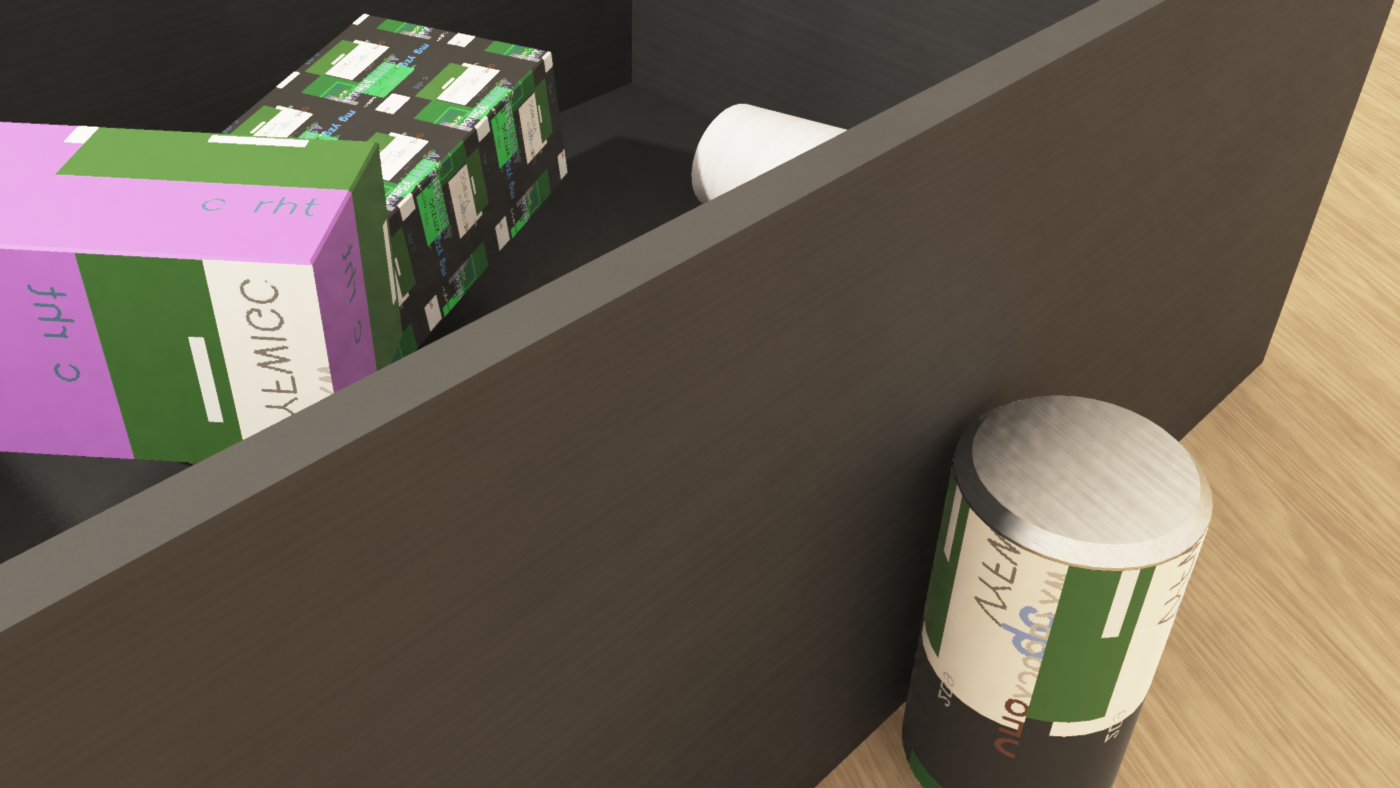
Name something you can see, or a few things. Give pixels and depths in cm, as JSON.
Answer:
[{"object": "can", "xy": [1050, 594], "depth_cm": 33.0}]

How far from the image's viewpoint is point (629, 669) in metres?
0.29

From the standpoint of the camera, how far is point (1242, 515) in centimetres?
51.0

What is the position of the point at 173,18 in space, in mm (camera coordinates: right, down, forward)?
(-221, -158, 558)

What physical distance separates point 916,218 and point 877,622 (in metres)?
0.14

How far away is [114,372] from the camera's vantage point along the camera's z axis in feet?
1.17

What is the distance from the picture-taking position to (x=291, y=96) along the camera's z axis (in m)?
0.52

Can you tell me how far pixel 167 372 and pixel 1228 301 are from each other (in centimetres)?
37.4

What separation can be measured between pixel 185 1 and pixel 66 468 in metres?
0.20

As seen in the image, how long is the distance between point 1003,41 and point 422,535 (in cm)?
45.7

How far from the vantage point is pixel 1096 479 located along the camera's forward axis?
34.0cm

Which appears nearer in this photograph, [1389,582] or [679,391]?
[679,391]

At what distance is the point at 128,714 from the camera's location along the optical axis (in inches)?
7.33

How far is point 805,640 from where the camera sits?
35.1 centimetres

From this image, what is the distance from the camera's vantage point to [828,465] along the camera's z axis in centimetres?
31.4

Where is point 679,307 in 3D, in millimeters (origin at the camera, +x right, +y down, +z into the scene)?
(-4, -16, 240)

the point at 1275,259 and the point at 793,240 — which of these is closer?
the point at 793,240

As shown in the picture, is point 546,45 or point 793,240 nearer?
point 793,240
